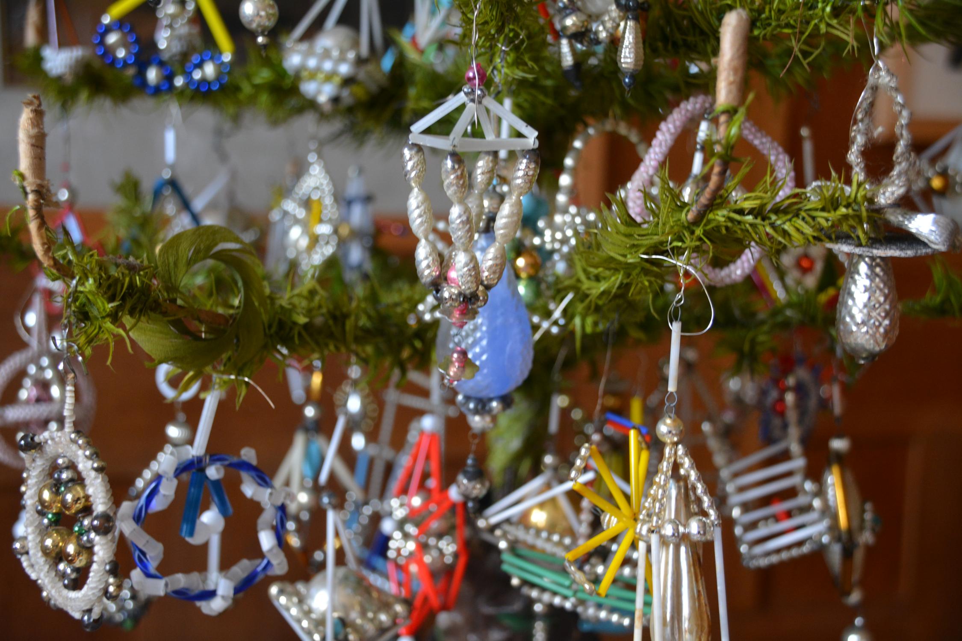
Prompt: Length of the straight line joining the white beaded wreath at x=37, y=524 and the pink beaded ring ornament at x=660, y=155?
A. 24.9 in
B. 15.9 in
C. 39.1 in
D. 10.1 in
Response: D. 10.1 in

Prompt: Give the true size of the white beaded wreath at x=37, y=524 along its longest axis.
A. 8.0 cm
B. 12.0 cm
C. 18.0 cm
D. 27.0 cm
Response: A. 8.0 cm

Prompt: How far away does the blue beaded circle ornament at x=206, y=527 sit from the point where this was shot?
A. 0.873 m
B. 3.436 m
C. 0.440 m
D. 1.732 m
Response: C. 0.440 m

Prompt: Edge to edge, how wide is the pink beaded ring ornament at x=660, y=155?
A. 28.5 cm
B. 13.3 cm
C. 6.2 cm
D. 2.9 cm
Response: C. 6.2 cm

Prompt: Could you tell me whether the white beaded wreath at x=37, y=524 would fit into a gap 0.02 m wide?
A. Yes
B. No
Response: B. No

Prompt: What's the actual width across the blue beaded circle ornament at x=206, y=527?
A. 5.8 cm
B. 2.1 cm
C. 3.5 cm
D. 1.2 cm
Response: A. 5.8 cm

